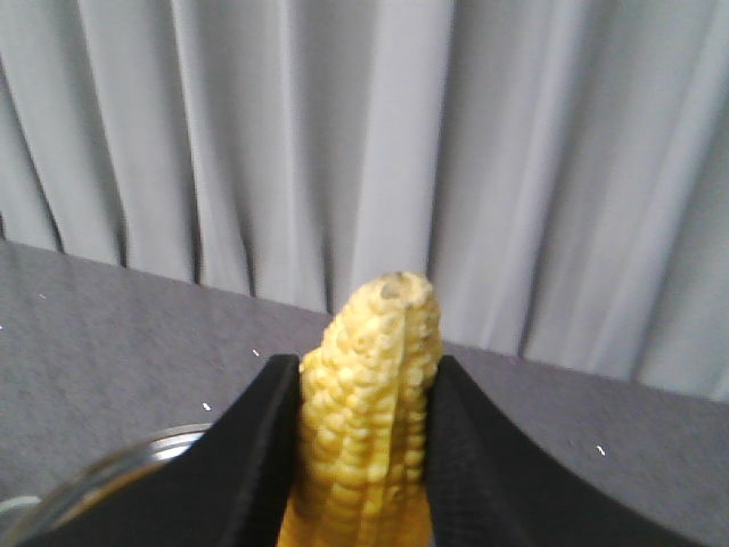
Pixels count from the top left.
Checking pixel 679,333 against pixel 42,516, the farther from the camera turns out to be pixel 679,333.
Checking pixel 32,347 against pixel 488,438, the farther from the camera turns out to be pixel 32,347.
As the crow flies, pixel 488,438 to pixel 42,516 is 41.5 centimetres.
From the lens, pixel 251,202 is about 74.8 centimetres away.
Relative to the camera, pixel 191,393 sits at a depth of 66.9 centimetres.
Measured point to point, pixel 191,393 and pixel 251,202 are 25.3 centimetres apart.
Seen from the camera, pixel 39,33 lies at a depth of 72.4 centimetres.
